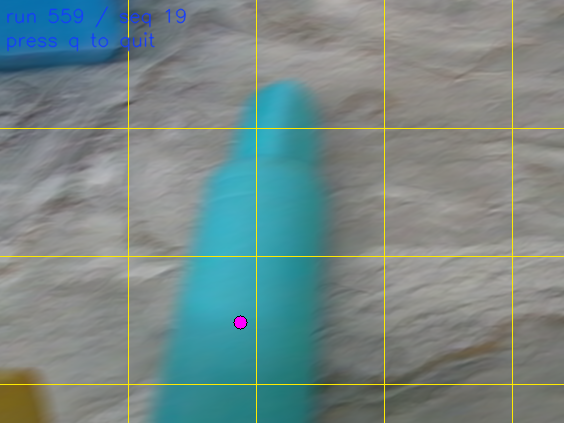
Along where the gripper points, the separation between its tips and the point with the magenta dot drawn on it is 1.2 inches.
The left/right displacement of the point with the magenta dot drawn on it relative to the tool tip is 0.9 inches to the left.
